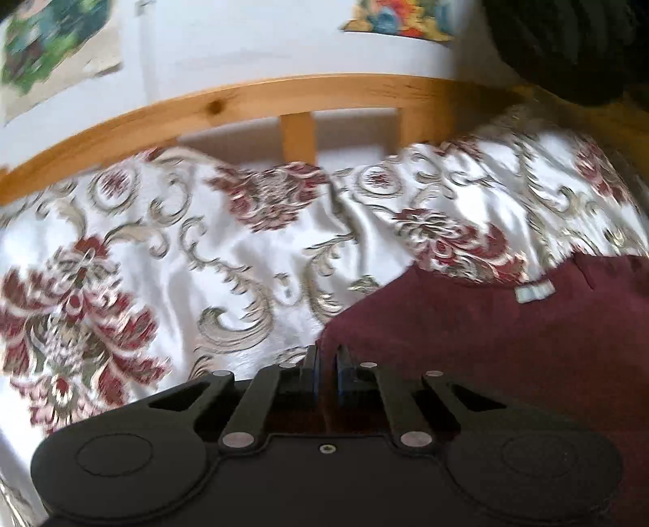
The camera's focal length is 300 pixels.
The 3D distance between point (487,194) and the wooden bed rail located at (283,97) comes to 28.8 centimetres.
The estimated depth of the wooden bed rail located at (283,97) from the camera is 35.2 centimetres.
Checking point (467,166) against point (332,259), the one with less depth is point (332,259).
